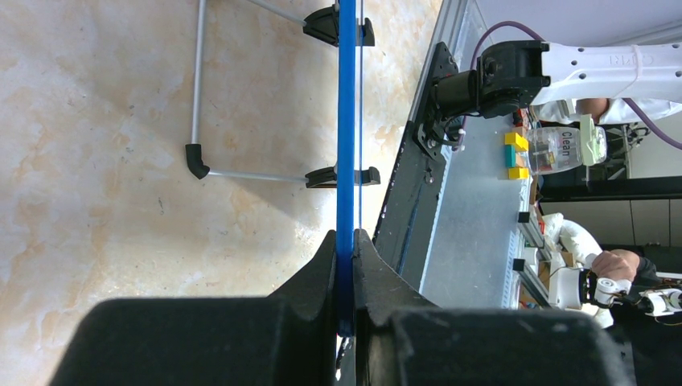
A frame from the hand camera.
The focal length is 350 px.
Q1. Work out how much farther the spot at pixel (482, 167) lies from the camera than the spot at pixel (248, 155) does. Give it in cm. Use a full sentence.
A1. The additional distance from the camera to the spot at pixel (482, 167), beyond the spot at pixel (248, 155), is 41.0 cm.

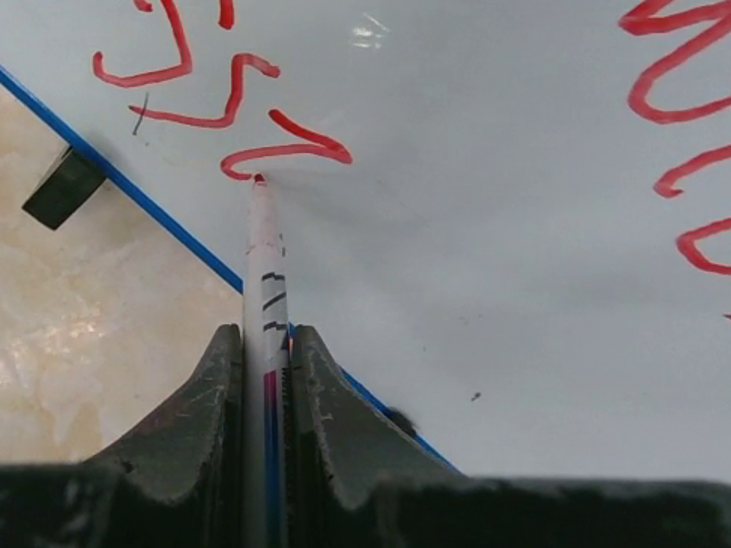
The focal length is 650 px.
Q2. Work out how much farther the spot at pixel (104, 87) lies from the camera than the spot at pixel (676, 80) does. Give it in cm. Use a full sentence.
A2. The additional distance from the camera to the spot at pixel (104, 87), beyond the spot at pixel (676, 80), is 4.6 cm.

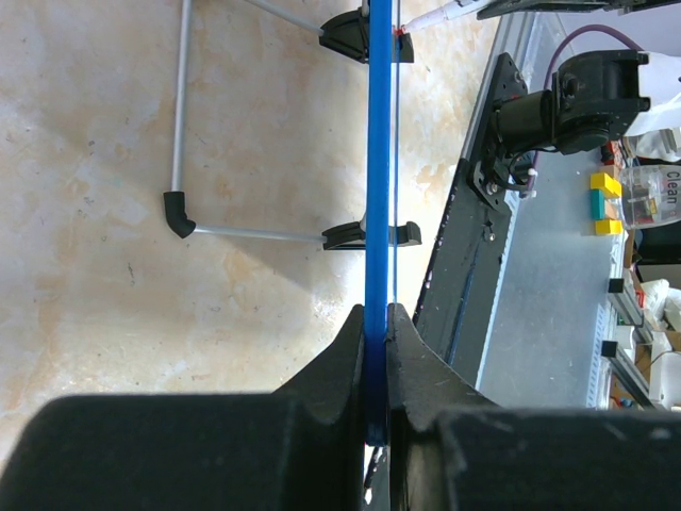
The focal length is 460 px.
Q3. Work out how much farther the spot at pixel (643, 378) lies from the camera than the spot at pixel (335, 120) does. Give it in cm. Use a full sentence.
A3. The additional distance from the camera to the spot at pixel (643, 378), beyond the spot at pixel (335, 120), is 52.4 cm.

